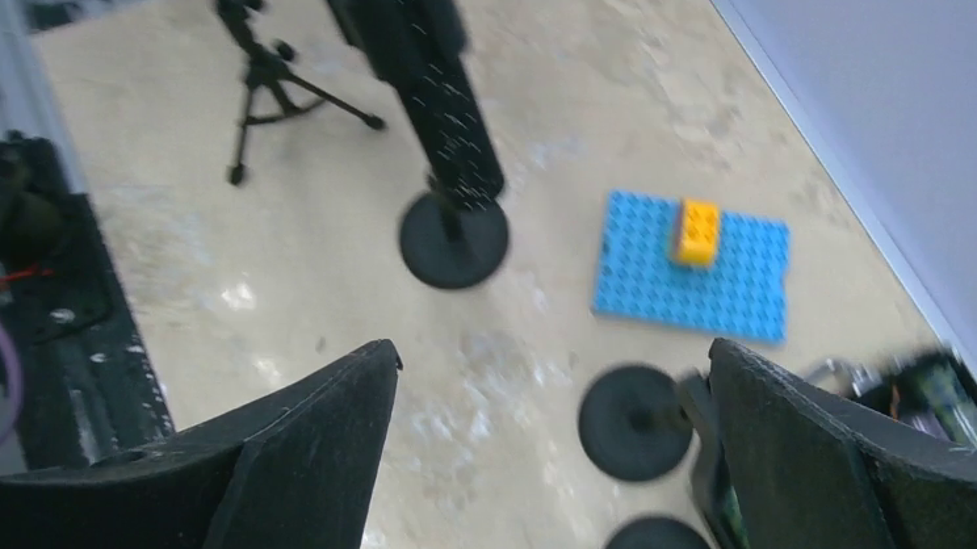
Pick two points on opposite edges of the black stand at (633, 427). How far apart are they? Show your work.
Actual size: about 10.4 cm
Opposite edges: (611, 371), (654, 478)
Size in the image = sqrt((654 - 611)^2 + (478 - 371)^2) = 115 px
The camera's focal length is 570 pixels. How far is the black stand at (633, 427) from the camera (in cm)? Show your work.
Distance from the camera = focal length * actual size / size in the image = 570 * 10.4 / 115 = 51.5 cm
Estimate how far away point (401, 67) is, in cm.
26.0
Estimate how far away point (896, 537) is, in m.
0.069
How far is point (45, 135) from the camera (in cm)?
56.1
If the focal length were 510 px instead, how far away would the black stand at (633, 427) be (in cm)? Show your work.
Distance from the camera = focal length * actual size / size in the image = 510 * 10.4 / 115 = 46.1 cm
